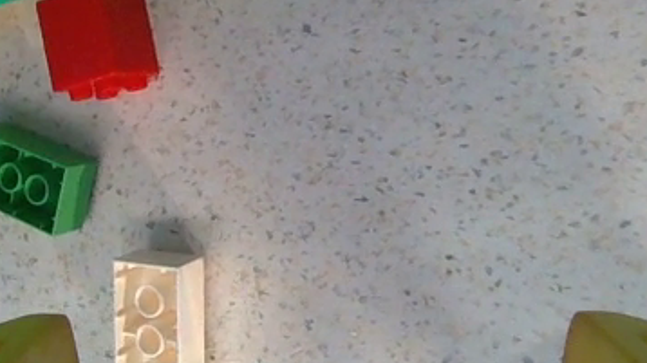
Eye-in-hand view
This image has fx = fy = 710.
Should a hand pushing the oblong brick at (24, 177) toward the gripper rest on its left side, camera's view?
Yes.

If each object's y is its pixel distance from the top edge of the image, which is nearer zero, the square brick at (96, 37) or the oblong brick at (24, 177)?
The square brick.

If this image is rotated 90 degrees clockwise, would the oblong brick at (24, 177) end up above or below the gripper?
Above.

